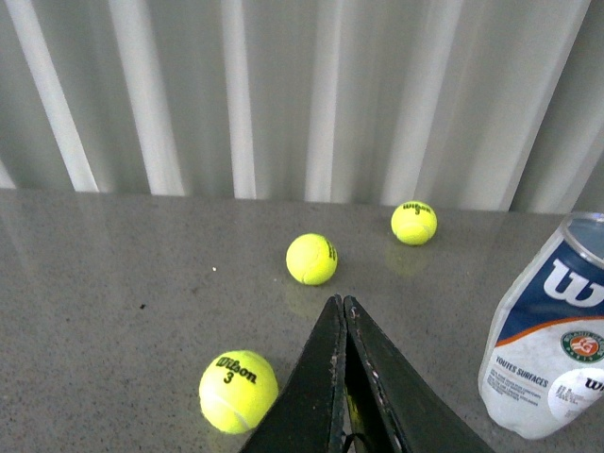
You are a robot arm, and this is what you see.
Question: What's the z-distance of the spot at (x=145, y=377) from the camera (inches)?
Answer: Roughly 14.7in from the viewpoint.

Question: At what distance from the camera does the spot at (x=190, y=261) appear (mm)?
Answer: Depth: 529mm.

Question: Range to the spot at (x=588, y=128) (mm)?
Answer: I'd say 609mm.

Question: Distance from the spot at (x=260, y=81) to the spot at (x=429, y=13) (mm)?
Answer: approx 262mm

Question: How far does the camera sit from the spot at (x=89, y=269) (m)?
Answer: 0.504m, roughly.

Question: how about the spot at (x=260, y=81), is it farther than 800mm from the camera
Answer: No.

